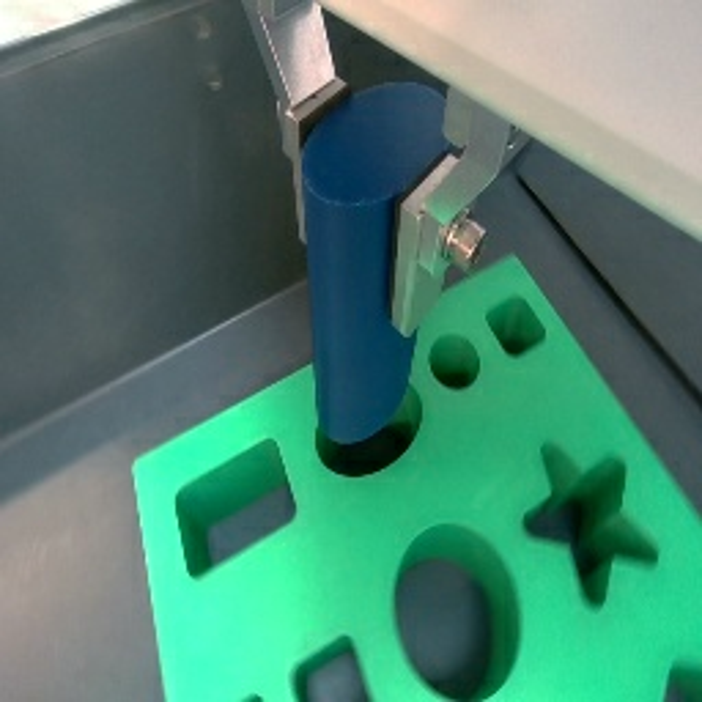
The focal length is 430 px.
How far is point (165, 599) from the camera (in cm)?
18.6
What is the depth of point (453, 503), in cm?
19.7
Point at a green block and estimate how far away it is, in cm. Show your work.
Pixel: (519, 437)
Edges: (135, 479), (670, 479)
Span in the image = 670 - 135 = 535 px
Actual span ≈ 25.4 cm
Depth = focal length × actual span / span in the image = 430 × 25.4 / 535 = 20.4 cm
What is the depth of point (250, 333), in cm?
30.2
